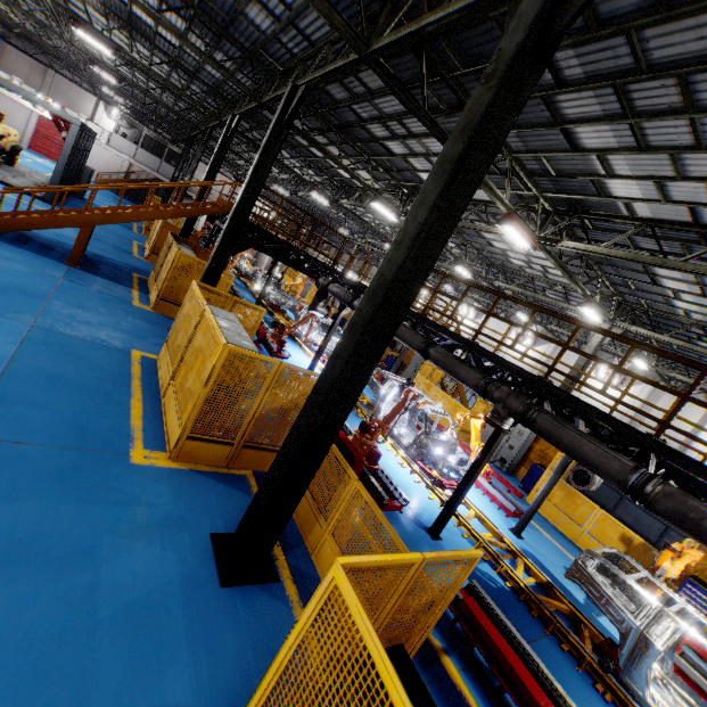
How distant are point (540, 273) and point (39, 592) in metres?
21.3

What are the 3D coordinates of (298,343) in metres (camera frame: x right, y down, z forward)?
(-2.71, -0.52, 18.15)

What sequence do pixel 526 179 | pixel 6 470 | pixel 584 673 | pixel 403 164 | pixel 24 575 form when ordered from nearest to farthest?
pixel 24 575 → pixel 6 470 → pixel 584 673 → pixel 526 179 → pixel 403 164

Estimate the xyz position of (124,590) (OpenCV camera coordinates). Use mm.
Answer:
(-2464, 2550, 3960)

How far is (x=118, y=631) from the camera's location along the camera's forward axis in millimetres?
3597

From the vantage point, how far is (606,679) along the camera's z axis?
6431mm

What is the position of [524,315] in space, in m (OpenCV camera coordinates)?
(11.86, -2.62, 25.20)

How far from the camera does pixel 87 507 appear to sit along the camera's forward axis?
15.1ft

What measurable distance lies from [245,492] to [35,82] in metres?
50.7

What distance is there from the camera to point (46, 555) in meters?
3.89

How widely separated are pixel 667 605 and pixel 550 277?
15243 mm

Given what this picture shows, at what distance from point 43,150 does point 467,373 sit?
5083cm

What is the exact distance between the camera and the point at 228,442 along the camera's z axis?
653 centimetres

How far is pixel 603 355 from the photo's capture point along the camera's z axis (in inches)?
1172

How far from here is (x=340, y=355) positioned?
442 centimetres

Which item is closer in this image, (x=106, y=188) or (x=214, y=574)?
(x=214, y=574)

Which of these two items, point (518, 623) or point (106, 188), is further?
point (106, 188)

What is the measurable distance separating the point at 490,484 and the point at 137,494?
1119 centimetres

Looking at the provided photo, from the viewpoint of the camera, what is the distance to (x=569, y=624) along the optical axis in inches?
303

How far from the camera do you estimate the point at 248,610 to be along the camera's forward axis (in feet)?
14.6

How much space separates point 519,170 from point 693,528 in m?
9.19

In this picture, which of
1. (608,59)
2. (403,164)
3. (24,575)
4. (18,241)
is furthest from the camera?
(403,164)
